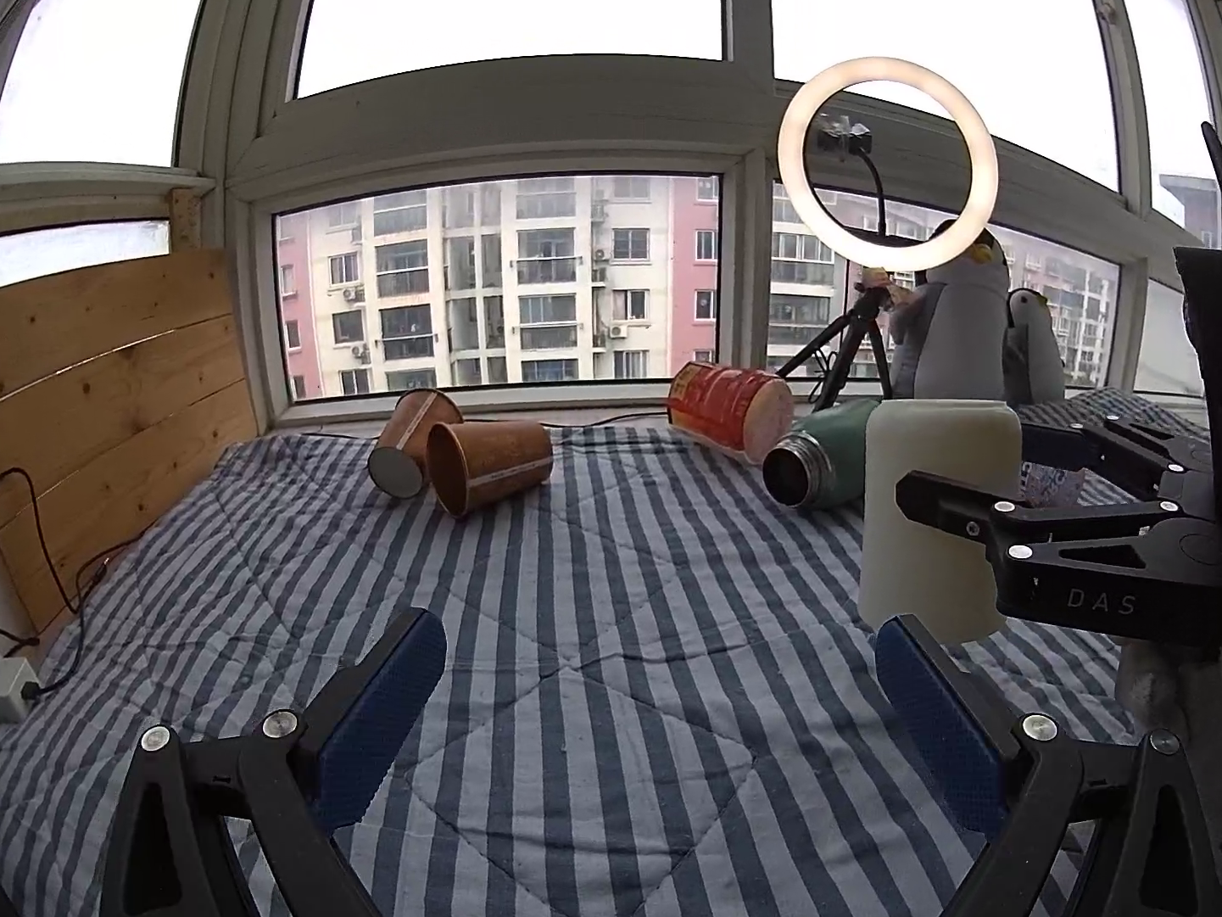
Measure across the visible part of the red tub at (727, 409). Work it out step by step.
Physical size ≈ 7.7 cm
Edge pixels: (712, 446), (747, 369)
Size in the image = √((747 - 712)² + (446 - 369)²) = 85 px
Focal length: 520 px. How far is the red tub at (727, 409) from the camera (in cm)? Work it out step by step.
Depth = focal length · physical size / size in the image = 520 · 7.7 / 85 = 47.1 cm
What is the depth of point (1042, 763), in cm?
5.2
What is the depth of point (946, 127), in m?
0.58
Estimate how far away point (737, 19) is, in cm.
49.1
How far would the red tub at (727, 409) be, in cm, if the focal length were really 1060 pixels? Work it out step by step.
Depth = focal length · physical size / size in the image = 1060 · 7.7 / 85 = 96.0 cm
